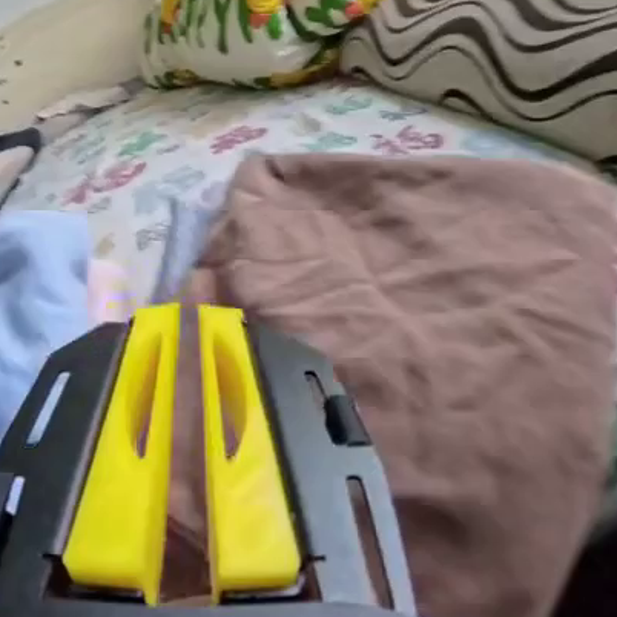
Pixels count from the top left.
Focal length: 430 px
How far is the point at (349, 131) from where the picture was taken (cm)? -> I'd say 80.9 cm.
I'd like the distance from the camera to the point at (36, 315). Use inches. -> Somewhere near 10.8 in.
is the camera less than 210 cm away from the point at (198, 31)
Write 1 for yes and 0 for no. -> 1
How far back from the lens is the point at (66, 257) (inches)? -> 11.9 in or so.
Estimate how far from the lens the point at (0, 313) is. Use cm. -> 28.5 cm from the camera.
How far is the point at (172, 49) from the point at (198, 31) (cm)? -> Close to 33.4 cm.
